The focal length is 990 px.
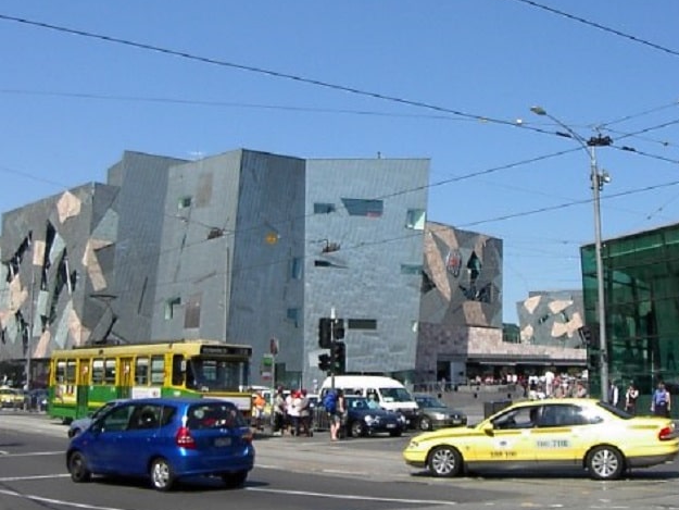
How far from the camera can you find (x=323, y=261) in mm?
72503

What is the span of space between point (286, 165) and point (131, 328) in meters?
17.8

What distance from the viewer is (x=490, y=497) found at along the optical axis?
15528 millimetres

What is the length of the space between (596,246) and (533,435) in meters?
15.3

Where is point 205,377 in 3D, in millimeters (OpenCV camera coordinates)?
(-4142, 3800, 30894)

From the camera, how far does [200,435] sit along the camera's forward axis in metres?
16.3

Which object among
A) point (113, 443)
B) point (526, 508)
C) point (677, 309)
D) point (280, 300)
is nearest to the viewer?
point (526, 508)

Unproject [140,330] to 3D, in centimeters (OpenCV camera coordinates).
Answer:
(-1539, 579, 7702)

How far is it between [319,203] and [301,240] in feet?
10.2

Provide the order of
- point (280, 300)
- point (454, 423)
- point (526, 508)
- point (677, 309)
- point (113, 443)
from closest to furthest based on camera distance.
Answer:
point (526, 508) < point (113, 443) < point (454, 423) < point (677, 309) < point (280, 300)

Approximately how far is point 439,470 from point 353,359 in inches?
2129

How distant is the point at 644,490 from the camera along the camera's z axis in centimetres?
1580

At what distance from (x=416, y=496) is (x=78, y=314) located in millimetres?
67178

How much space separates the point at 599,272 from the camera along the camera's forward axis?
103ft

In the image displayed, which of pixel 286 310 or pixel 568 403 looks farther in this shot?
pixel 286 310

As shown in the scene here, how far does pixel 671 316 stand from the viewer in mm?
44559

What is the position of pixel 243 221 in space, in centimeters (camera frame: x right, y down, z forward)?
(-675, -238, 6996)

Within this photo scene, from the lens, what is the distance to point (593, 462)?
17.6 m

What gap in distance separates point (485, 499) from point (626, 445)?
11.6 feet

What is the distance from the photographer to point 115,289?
256 feet

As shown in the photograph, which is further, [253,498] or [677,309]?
[677,309]

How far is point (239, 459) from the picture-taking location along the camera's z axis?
16902 mm
